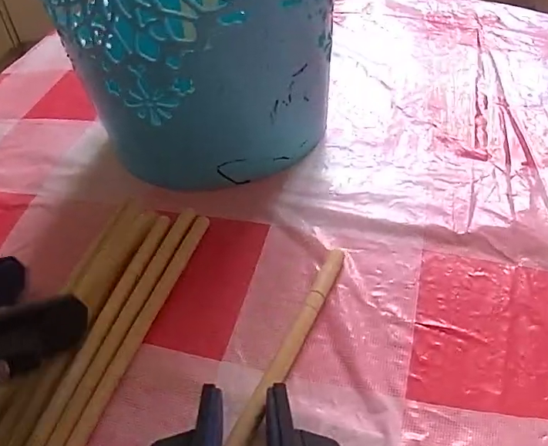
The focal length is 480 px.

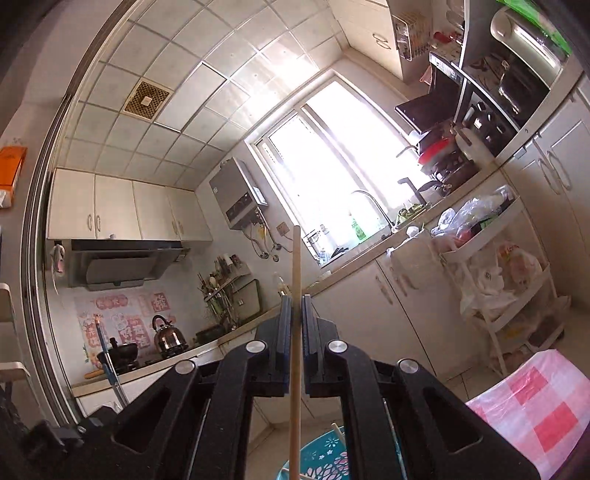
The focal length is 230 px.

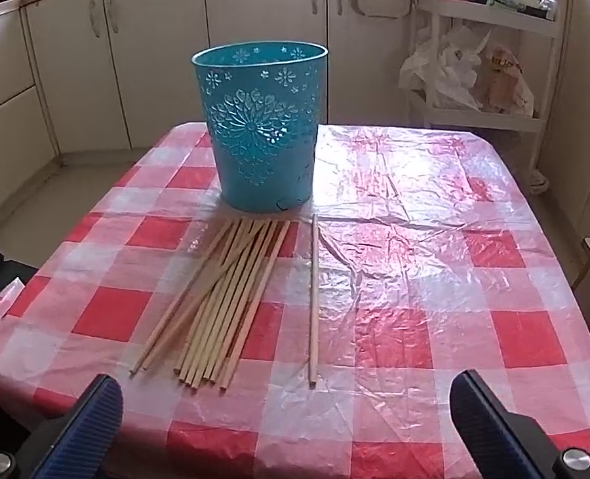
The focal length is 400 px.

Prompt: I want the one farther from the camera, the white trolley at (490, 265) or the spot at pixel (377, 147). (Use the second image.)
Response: The spot at pixel (377, 147) is further.

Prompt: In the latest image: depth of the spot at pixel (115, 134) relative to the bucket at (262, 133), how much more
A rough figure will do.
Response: It's 104 cm farther away.

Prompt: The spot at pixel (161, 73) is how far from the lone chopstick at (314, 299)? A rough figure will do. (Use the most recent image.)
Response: Roughly 120 cm in a straight line.

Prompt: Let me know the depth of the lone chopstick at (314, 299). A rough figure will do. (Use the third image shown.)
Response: Its depth is about 31 cm.

